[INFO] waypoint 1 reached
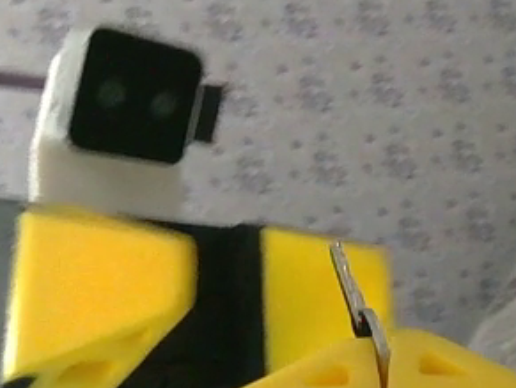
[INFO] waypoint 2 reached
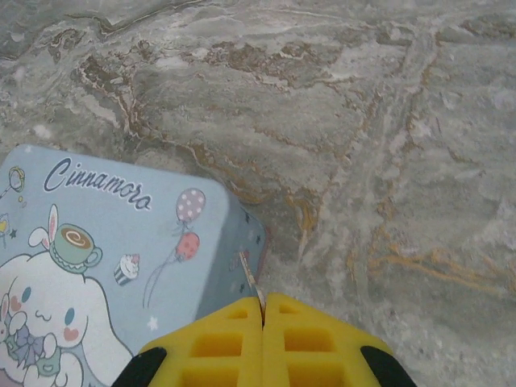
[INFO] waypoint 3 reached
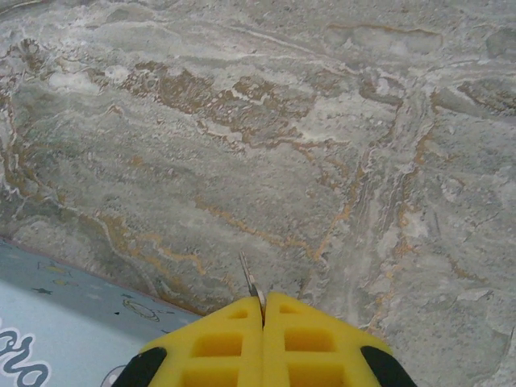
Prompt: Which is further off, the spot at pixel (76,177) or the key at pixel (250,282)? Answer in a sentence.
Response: Of the spot at pixel (76,177) and the key at pixel (250,282), the more remote from the camera is the spot at pixel (76,177).

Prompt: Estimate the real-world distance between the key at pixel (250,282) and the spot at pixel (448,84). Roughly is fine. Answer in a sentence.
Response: The Euclidean distance from the key at pixel (250,282) to the spot at pixel (448,84) measures 16 cm.

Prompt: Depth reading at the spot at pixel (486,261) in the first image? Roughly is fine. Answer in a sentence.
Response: Measured from the camera, the spot at pixel (486,261) in the first image is 81 cm away.

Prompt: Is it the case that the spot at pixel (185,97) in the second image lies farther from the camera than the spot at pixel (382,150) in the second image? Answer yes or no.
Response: Yes.

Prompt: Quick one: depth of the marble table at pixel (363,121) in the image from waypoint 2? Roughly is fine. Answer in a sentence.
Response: The estimated depth of the marble table at pixel (363,121) in the image from waypoint 2 from the camera is 22 cm.

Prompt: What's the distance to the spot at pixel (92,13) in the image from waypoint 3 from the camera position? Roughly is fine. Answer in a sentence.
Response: Measured from the camera, the spot at pixel (92,13) in the image from waypoint 3 is 22 cm away.

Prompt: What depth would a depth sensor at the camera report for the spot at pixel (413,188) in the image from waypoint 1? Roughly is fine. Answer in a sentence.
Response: Measured from the camera, the spot at pixel (413,188) in the image from waypoint 1 is 80 cm away.

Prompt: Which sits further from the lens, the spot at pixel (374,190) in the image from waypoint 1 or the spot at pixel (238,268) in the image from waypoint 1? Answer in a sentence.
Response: Given the spot at pixel (238,268) in the image from waypoint 1 and the spot at pixel (374,190) in the image from waypoint 1, the farther one from the lens is the spot at pixel (374,190) in the image from waypoint 1.

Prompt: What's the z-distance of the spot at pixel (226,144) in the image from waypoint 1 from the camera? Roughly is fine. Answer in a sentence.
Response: Measured from the camera, the spot at pixel (226,144) in the image from waypoint 1 is 77 cm away.

